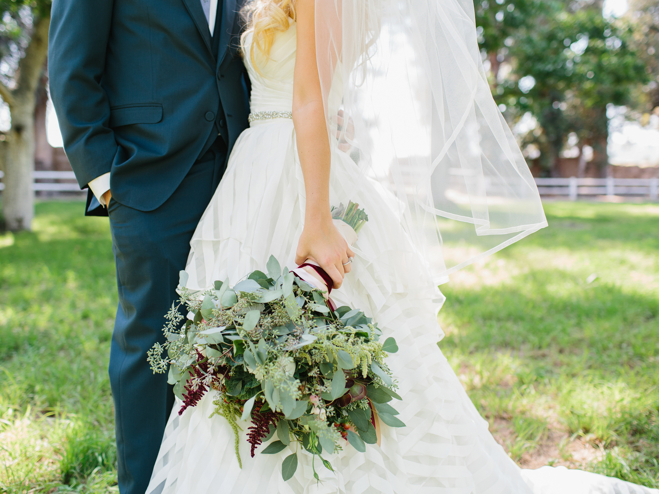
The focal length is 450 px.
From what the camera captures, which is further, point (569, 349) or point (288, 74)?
point (569, 349)

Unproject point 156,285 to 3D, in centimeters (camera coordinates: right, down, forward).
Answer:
(-60, 13, 153)

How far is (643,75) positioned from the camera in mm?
10294

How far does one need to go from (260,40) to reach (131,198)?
0.67 meters

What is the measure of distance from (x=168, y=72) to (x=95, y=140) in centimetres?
33

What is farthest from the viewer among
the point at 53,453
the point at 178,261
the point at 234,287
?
the point at 53,453

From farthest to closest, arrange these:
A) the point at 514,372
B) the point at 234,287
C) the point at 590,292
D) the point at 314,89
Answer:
the point at 590,292 → the point at 514,372 → the point at 314,89 → the point at 234,287

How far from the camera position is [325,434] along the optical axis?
1.01m

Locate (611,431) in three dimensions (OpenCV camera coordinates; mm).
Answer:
(1299, 852, 2061)

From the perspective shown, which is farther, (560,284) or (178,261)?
(560,284)

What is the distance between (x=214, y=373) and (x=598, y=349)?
2873mm

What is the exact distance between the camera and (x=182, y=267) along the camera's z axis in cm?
158

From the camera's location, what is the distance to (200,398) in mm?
1138

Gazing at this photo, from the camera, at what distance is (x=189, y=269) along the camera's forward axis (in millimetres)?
1448

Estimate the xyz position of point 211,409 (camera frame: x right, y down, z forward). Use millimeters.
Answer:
(-329, 455, 1245)

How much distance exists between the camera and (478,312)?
369 centimetres

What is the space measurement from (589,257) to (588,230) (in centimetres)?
275

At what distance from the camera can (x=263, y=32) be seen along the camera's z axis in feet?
4.59

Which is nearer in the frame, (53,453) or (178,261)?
(178,261)

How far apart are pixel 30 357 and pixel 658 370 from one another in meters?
3.80

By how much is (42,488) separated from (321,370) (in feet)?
4.84

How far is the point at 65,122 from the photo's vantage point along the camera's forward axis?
1464 millimetres

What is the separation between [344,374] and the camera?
41.9 inches
